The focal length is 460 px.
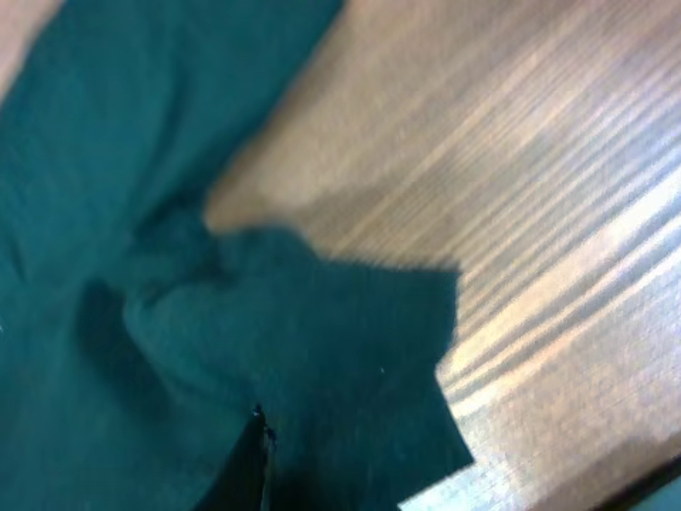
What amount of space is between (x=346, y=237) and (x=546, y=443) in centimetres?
18.5

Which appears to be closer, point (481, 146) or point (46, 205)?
point (481, 146)

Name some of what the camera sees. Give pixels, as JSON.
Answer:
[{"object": "leg cloth", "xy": [278, 312]}]

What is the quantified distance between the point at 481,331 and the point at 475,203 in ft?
0.278

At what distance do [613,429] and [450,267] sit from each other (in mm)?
135

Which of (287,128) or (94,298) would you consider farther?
(94,298)

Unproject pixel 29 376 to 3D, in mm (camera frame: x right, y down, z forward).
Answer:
(-298, 116, 416)

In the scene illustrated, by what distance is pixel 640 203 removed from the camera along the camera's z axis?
28.9 centimetres

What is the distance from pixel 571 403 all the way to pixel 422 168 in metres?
0.177

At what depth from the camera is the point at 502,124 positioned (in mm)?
313

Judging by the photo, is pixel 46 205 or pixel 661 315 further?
pixel 46 205

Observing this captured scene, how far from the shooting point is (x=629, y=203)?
0.290 m

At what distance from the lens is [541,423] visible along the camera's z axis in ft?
0.979

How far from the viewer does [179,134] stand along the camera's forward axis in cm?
37.1

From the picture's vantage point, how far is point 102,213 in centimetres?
39.1

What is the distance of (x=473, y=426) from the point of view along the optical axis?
1.015 feet

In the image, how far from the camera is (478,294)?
1.025 ft

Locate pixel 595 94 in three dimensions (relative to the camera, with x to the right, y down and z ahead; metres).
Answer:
(0.158, -0.100, 0.298)
